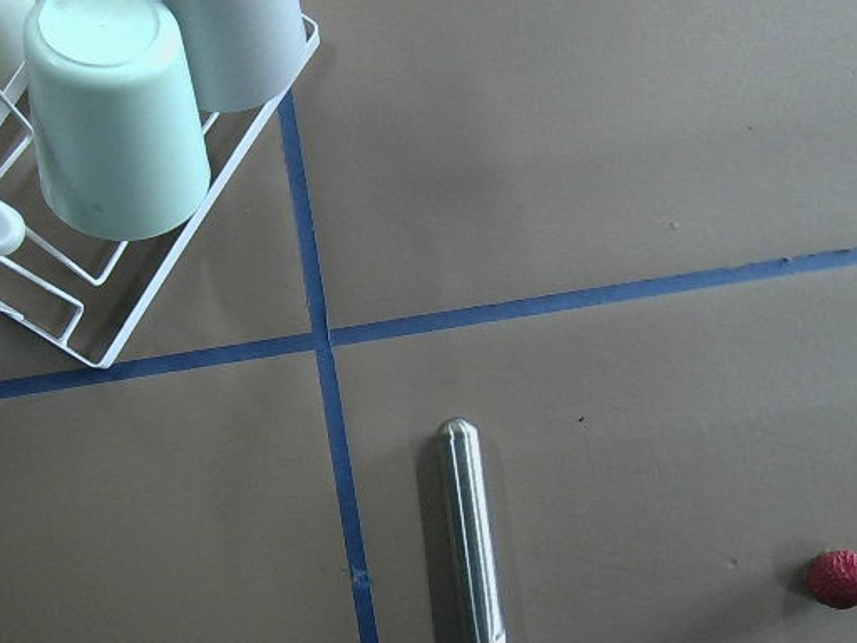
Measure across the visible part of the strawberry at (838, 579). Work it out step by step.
Actual size ≈ 3.0 cm
Endpoints: (829, 551), (848, 608)
Size in pixels = √((848 - 829)² + (608 - 551)²) = 60 px
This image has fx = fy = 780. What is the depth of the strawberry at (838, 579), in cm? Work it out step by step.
Depth = focal length · actual size / size in pixels = 780 · 3.0 / 60 = 39.0 cm
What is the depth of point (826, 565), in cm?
41.0
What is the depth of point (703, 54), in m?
0.439
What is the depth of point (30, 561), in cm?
42.8
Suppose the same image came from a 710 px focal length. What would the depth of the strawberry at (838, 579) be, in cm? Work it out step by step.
Depth = focal length · actual size / size in pixels = 710 · 3.0 / 60 = 35.5 cm
